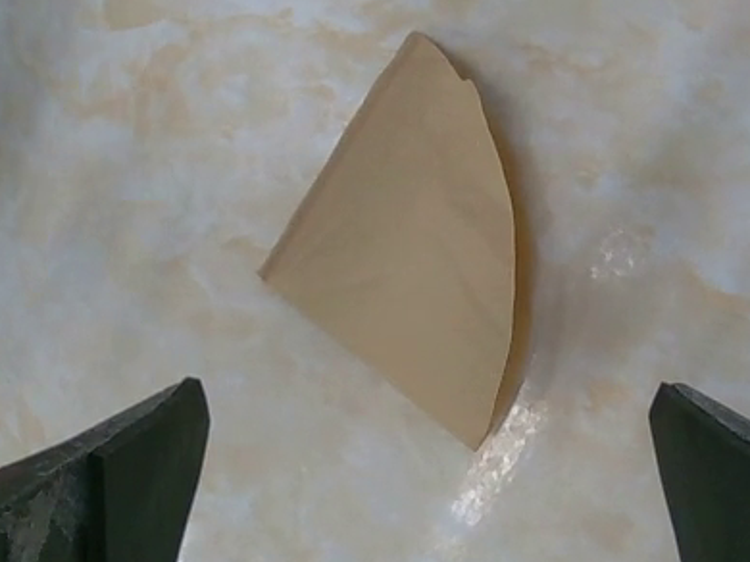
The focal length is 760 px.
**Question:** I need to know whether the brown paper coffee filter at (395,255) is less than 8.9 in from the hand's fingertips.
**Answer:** yes

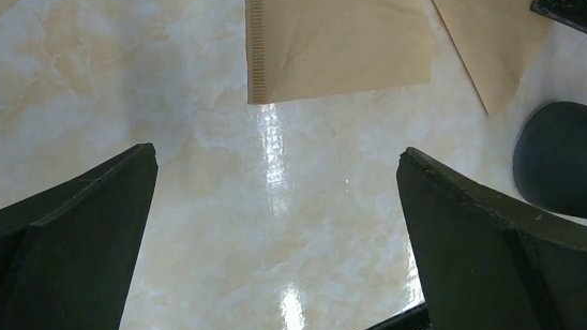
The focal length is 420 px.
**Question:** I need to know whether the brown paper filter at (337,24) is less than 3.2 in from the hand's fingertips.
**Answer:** no

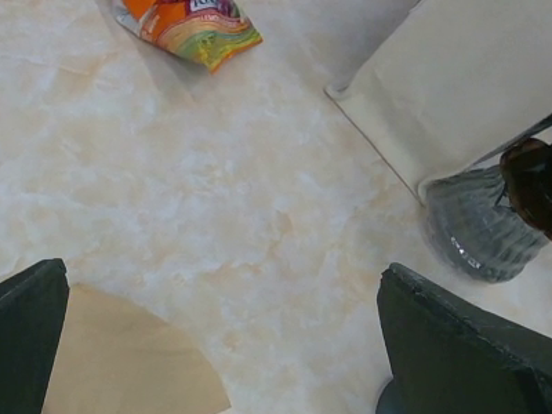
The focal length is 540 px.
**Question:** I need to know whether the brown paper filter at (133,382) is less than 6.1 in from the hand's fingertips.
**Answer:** no

